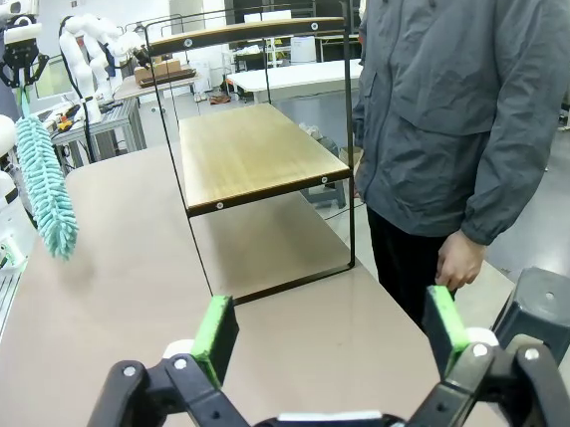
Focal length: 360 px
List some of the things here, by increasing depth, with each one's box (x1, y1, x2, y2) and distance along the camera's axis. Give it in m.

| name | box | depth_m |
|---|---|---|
| white table | [227, 60, 363, 104] | 1.901 |
| grey metal table | [52, 99, 146, 167] | 2.029 |
| white table | [114, 65, 202, 101] | 2.155 |
| cardboard box | [135, 67, 151, 84] | 2.208 |
| cardboard box | [153, 60, 181, 77] | 2.293 |

